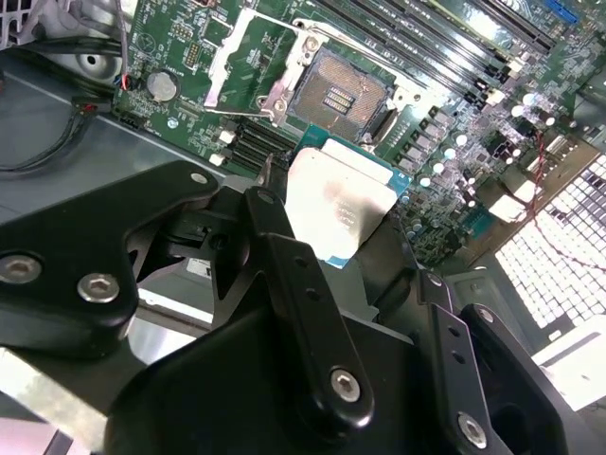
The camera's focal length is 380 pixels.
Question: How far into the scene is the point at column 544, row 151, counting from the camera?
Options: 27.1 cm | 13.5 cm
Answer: 27.1 cm

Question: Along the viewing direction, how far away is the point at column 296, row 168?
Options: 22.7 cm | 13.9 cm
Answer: 13.9 cm

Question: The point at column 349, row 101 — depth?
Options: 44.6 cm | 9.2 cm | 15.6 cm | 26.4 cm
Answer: 26.4 cm

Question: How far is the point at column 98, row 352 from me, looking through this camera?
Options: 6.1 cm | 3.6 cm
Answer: 6.1 cm

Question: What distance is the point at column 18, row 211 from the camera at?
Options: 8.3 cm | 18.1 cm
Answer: 18.1 cm

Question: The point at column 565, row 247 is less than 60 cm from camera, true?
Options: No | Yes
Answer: Yes

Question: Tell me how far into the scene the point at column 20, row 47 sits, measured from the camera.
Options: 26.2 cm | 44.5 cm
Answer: 26.2 cm

